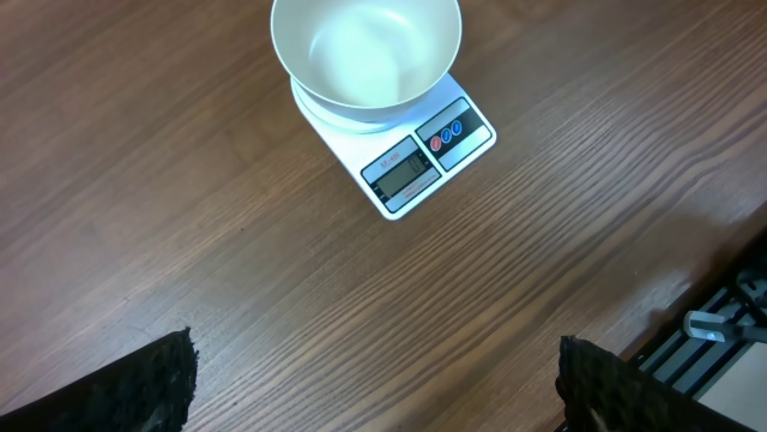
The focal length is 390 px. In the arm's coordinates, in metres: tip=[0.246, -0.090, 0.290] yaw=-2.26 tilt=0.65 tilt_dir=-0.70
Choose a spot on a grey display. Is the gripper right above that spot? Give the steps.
Grey display: at (402, 175)
Going straight down, the gripper lands at: (377, 307)
Offset right in the image ≈ 0.023 m
Offset up in the image ≈ 0.133 m
Image right, in the arm's axes = (cos(yaw), sin(yaw)) = (cos(-2.26), sin(-2.26)) = (-0.636, -0.772)
Image up, in the arm's axes = (-sin(yaw), cos(yaw)) = (0.772, -0.636)
Move = offset right × image right + offset up × image up = 0.023 × (-0.636, -0.772) + 0.133 × (0.772, -0.636) = (0.088, -0.102) m
Target = tip + move = (0.246, -0.090) + (0.088, -0.102) = (0.334, -0.192) m
Length of the move = √(0.088² + (-0.102)²) = 0.135 m
Lined up (within 0.02 m)? 0.135 ≥ 0.02, so no
